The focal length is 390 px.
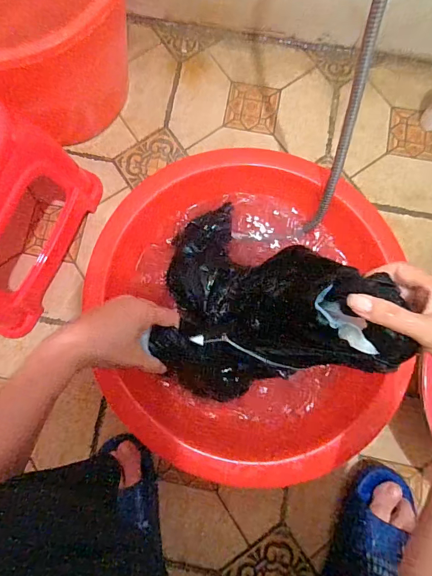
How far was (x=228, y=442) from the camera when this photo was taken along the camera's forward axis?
0.593 meters

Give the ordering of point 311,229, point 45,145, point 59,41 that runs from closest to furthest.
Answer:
point 59,41 < point 45,145 < point 311,229

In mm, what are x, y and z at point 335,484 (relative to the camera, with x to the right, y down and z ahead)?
(173, 285, 639)

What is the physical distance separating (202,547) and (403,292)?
47.1 centimetres

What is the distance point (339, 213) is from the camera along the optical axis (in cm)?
56.8

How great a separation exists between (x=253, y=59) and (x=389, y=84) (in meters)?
0.252

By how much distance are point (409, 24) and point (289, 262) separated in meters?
0.469

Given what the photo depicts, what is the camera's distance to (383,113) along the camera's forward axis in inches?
27.87

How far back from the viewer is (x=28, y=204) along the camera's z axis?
617 millimetres

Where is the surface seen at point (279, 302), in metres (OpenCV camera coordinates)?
(0.080, 0.014, 0.523)

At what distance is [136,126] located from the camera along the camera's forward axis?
671mm

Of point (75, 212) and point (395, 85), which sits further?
point (395, 85)

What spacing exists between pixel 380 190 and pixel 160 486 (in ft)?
1.974

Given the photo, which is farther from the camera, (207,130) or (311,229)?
(207,130)

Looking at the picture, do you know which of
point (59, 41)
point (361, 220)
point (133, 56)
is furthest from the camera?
point (133, 56)

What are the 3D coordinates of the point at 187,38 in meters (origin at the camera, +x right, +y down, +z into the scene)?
(-0.055, -0.483, 0.695)

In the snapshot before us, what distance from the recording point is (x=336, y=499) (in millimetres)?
633

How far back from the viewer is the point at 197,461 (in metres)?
0.510

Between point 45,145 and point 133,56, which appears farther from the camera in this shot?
point 133,56

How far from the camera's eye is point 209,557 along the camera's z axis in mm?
607

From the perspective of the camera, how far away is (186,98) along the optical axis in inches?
27.04

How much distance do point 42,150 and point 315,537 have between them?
671 mm

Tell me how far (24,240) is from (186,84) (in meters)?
0.411
